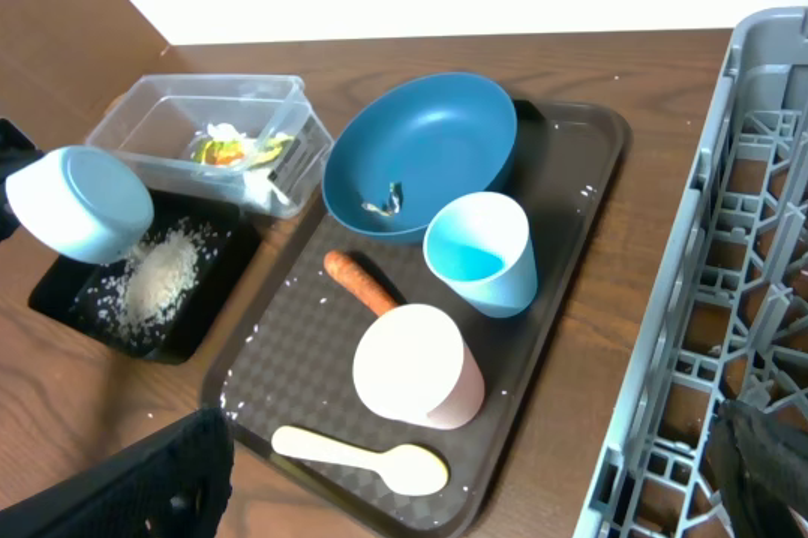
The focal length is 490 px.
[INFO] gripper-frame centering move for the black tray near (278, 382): 17 centimetres left / 21 centimetres down
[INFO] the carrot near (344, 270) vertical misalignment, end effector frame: 12 centimetres down
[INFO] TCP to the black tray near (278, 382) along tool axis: 29 centimetres
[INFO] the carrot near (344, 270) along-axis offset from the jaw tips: 34 centimetres
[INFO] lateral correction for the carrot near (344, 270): left
